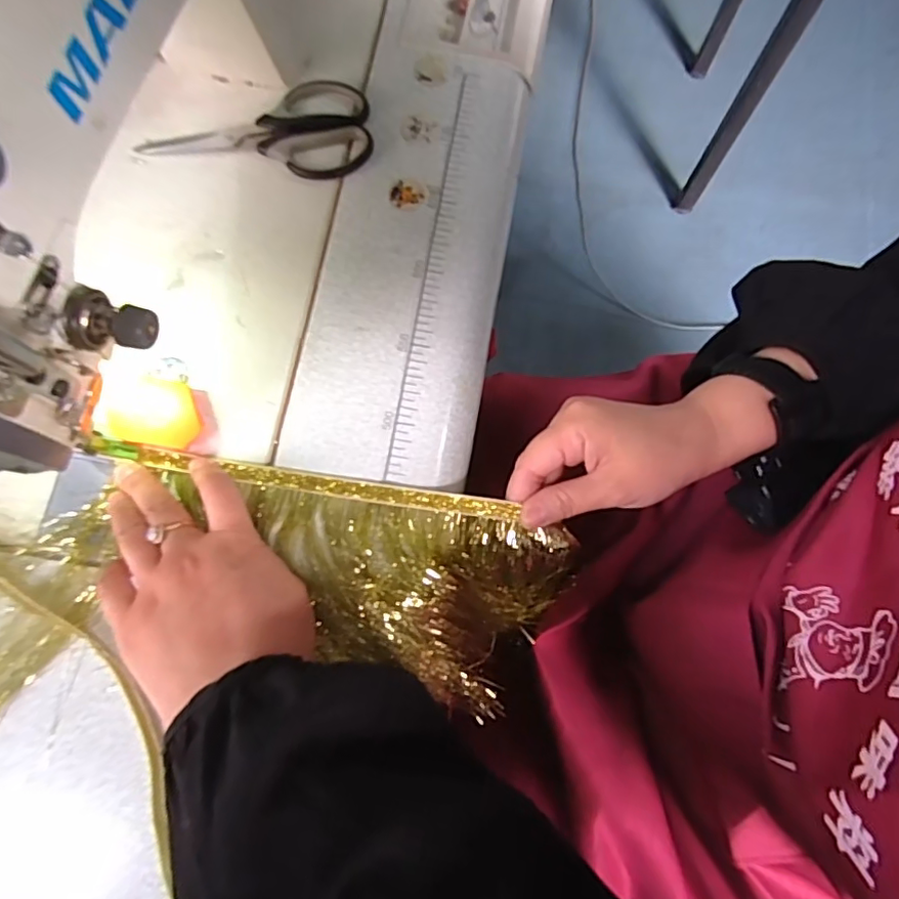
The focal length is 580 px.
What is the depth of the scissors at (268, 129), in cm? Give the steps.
Edges: (133, 149), (373, 149)
True size across the line of sight ≈ 15.7 cm
Size in pixels = 373 - 133 = 240 px
Depth = focal length * true size / size in pixels = 580 * 15.7 / 240 = 37.9 cm
